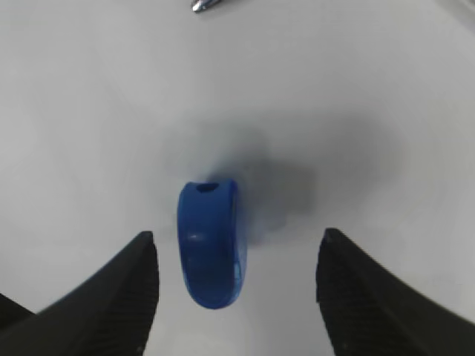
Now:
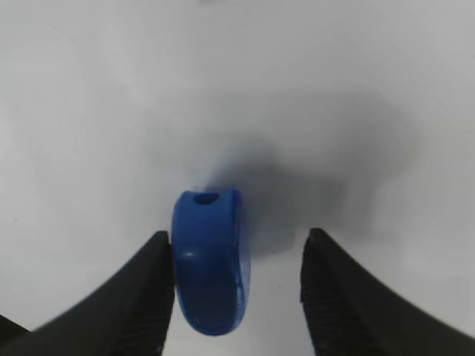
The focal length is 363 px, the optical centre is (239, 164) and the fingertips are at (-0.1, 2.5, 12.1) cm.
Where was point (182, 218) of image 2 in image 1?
[186, 205]
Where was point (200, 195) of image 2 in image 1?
[202, 185]
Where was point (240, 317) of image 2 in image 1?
[238, 289]
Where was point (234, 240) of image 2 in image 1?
[231, 223]
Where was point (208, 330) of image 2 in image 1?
[210, 302]
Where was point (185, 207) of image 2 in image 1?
[188, 195]
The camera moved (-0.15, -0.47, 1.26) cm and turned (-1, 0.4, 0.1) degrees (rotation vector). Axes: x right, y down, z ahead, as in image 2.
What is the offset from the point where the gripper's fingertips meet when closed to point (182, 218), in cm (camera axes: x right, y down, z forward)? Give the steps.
Match in image 1: (186, 205)
Lens distortion: small
Without the rotation = (186, 205) rotated by (1, -0.4, -0.1) degrees = (184, 199)
Parallax in y = 199 - 218 = -19 px
Pixels from centre = 199 - 164 = 35 px
Depth = (focal length · move down - pixels from centre · move ahead) / parallax = (363 · (-0.47) - 35 · 1.26) / (-19) = (-170.61 - 44.1) / (-19) = -214.71 / (-19) = 11.3 cm
Right of the camera = (x - centre x) · depth / focal length = (182 - 239) · 11.3 / 363 = -1.8 cm
Down from the camera = (y - centre y) · depth / focal length = (218 - 164) · 11.3 / 363 = 1.7 cm
From the fingertips = (right, down, depth) - fingertips = (-1.8, 1.7, 11.3) - (-0.1, 2.5, 12.1) = (-1.7, -0.8, -0.8) cm
Would the fingertips close on that exact spot? maybe
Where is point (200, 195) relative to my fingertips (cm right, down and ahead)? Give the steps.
Match in image 1: (202, 185)
Lens distortion: small
Without the rotation = (202, 185) rotated by (1, -0.4, -0.1) degrees = (200, 179)
Parallax in y = 179 - 195 = -16 px
Pixels from centre = 179 - 164 = 15 px
Depth = (focal length · move down - pixels from centre · move ahead) / parallax = (363 · (-0.47) - 15 · 1.26) / (-16) = (-170.61 - 18.9) / (-16) = -189.51 / (-16) = 11.8 cm
Right of the camera = (x - centre x) · depth / focal length = (200 - 239) · 11.8 / 363 = -1.3 cm
Down from the camera = (y - centre y) · depth / focal length = (195 - 164) · 11.8 / 363 = 1.0 cm
From the fingertips = (right, down, depth) - fingertips = (-1.3, 1.0, 11.8) - (-0.1, 2.5, 12.1) = (-1.2, -1.5, -0.3) cm
Would the fingertips close on that exact spot? maybe
